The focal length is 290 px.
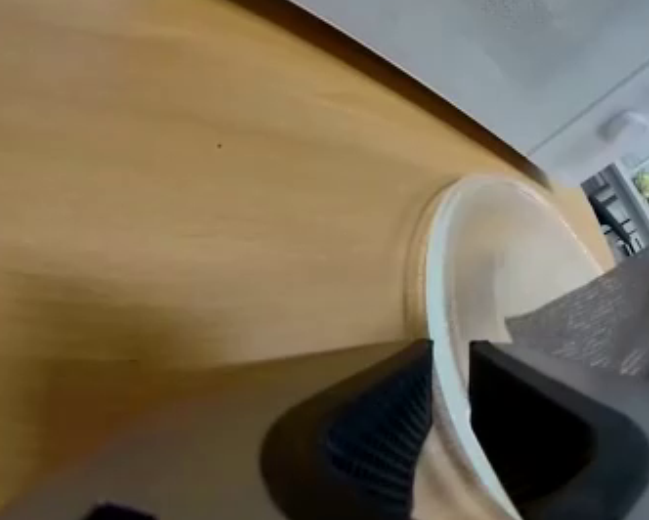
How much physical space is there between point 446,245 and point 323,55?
0.148 m

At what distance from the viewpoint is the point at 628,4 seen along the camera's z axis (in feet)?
0.248

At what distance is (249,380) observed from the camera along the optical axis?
100 mm

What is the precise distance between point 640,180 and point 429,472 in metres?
1.777

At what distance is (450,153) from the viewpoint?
0.195 m

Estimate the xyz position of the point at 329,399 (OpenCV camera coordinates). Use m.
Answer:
(0.000, 0.036, 0.077)

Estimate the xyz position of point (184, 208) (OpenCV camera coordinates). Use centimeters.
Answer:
(-5.1, -1.7, 11.1)

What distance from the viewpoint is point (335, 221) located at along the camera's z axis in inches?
5.29

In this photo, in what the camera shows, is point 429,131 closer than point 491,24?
No

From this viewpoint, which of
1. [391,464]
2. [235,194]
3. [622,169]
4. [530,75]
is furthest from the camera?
[622,169]

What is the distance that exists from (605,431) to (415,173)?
159mm

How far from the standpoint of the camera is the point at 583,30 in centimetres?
10.6

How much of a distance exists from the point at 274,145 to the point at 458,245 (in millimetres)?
103

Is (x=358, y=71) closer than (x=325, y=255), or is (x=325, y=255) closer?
(x=325, y=255)

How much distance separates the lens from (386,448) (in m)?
0.081

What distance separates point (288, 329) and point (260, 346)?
0.037ft

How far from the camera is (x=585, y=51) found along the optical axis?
4.64 inches

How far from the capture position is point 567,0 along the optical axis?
94 mm

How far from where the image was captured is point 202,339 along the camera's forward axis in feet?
0.325

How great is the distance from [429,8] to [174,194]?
0.168 meters

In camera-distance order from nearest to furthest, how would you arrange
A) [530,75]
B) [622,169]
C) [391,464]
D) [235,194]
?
[391,464] → [235,194] → [530,75] → [622,169]

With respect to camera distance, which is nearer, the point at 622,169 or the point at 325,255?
the point at 325,255

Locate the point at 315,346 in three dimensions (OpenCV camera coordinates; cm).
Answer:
(-0.4, 3.1, 11.2)
